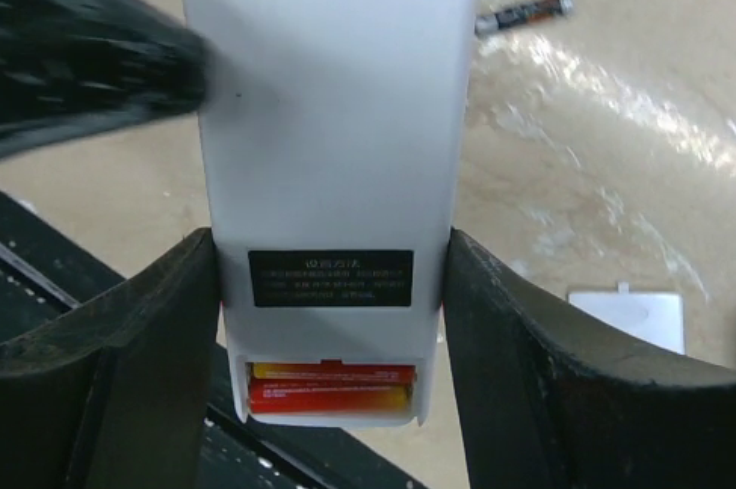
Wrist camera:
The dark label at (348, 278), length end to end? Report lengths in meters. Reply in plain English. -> The span of the dark label at (348, 278) along its longest direction is 0.035 m.
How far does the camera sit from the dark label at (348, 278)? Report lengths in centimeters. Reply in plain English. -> Looking through the camera, the dark label at (348, 278) is about 13.2 cm away.
